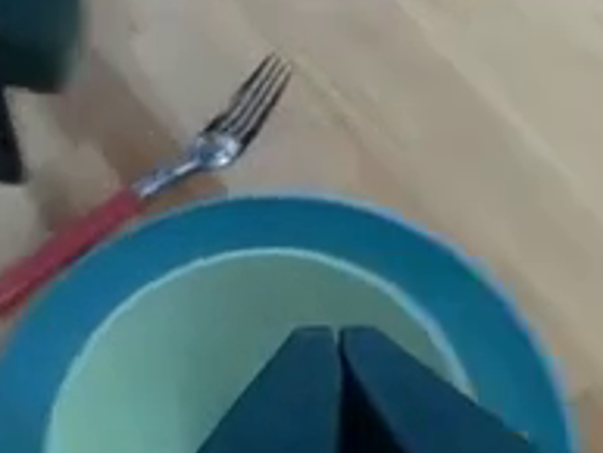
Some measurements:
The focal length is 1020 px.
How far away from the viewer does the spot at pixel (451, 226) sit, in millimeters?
484 mm.

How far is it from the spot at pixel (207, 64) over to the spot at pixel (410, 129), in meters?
0.119 m.

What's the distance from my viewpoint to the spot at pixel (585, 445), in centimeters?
42.5 cm.

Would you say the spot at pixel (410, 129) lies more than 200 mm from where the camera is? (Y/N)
Y.

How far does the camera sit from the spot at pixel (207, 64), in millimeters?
552 mm.

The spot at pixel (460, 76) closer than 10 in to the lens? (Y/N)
N.

